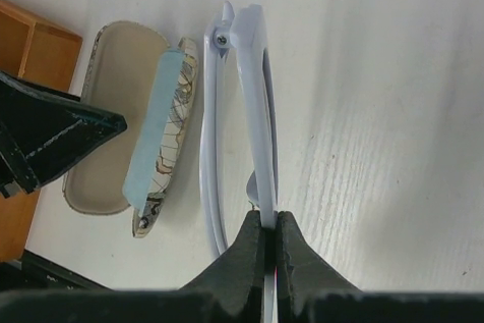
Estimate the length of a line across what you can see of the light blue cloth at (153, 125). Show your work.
True size ≈ 12.5 cm
Edge pixels: (131, 205), (175, 50)
Apparent size = sqrt((175 - 131)^2 + (205 - 50)^2) = 161 px
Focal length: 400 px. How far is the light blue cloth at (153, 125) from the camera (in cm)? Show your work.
Depth = focal length * true size / apparent size = 400 * 12.5 / 161 = 31.1 cm
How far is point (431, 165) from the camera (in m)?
0.241
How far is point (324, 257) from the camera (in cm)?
27.4
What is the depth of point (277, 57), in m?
0.290
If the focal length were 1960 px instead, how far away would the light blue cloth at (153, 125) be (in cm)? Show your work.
Depth = focal length * true size / apparent size = 1960 * 12.5 / 161 = 152.2 cm
